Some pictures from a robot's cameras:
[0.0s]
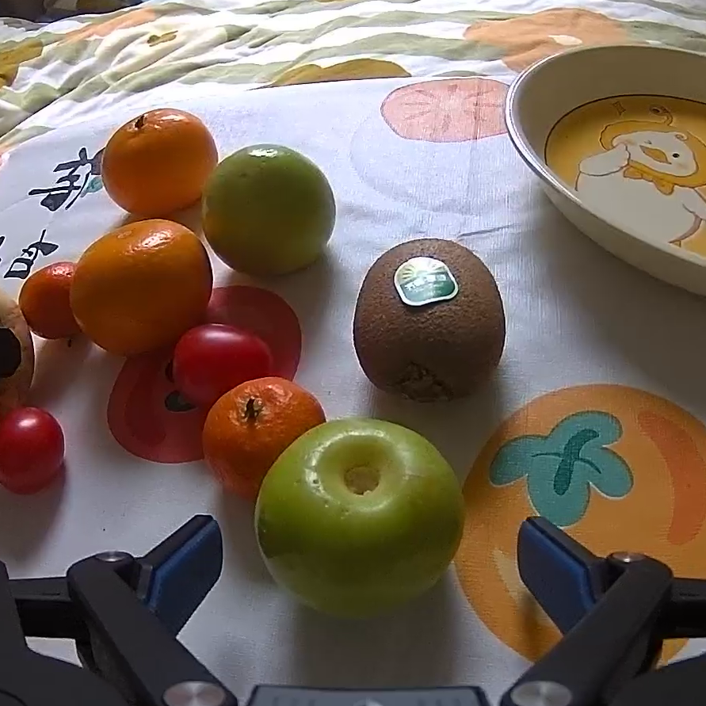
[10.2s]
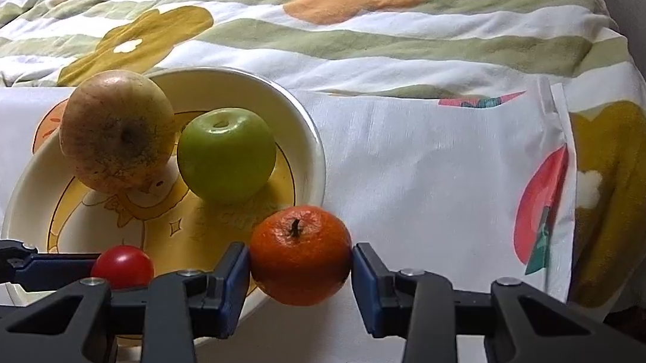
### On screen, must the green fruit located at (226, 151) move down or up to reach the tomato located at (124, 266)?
Down

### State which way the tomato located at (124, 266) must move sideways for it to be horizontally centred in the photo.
Right

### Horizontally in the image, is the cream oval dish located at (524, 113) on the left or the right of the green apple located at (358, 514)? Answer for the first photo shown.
Right

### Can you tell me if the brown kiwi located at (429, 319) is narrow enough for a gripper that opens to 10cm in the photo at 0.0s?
Yes

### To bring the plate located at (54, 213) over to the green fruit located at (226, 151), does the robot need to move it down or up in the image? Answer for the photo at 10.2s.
Up

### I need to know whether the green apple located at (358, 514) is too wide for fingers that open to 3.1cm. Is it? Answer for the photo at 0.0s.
Yes

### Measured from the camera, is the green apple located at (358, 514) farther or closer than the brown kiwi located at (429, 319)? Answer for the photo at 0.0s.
Closer

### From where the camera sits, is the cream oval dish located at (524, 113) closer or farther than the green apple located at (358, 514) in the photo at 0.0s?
Farther

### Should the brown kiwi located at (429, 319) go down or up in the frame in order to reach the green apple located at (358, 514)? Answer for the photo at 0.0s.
Down

